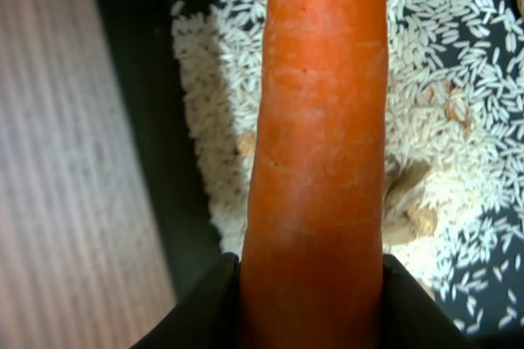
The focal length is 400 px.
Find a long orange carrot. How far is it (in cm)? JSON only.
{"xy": [313, 250], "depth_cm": 7.5}
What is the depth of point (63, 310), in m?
0.170
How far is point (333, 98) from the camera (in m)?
0.076
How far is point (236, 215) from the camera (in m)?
0.163
